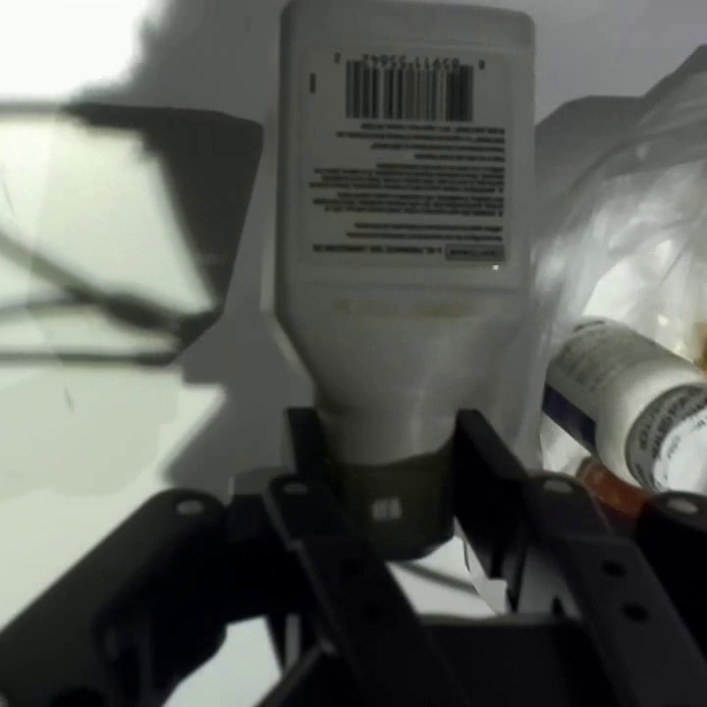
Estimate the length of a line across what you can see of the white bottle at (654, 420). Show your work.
Actual span ≈ 4.5 cm
Edges: (619, 476), (691, 364)
Span in pixels = √((691 − 619)² + (476 − 364)²) = 133 px
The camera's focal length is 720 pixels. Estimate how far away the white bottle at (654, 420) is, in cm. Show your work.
Depth = focal length × actual span ÷ span in pixels = 720 × 4.5 ÷ 133 = 24.4 cm
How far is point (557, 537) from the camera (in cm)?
10.6
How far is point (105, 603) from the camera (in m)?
0.10
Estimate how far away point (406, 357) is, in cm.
14.7
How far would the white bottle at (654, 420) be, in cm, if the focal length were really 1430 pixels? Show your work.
Depth = focal length × actual span ÷ span in pixels = 1430 × 4.5 ÷ 133 = 48.4 cm
